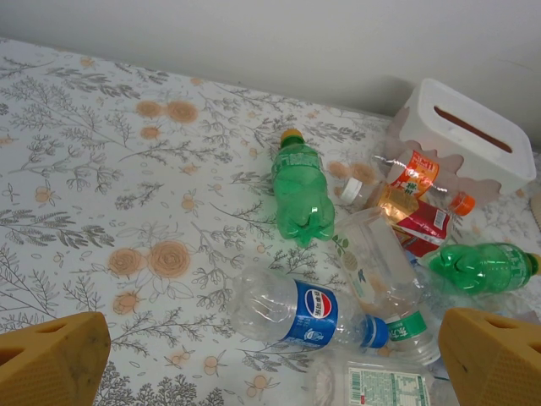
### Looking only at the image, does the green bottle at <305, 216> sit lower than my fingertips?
no

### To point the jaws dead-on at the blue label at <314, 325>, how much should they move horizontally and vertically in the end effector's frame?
3.7 cm right, 14.3 cm down

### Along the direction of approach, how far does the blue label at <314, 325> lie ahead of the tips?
14.2 cm

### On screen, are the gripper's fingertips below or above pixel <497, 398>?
above

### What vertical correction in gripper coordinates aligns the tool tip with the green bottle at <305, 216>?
8.2 cm down

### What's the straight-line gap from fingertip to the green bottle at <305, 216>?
24.3 cm

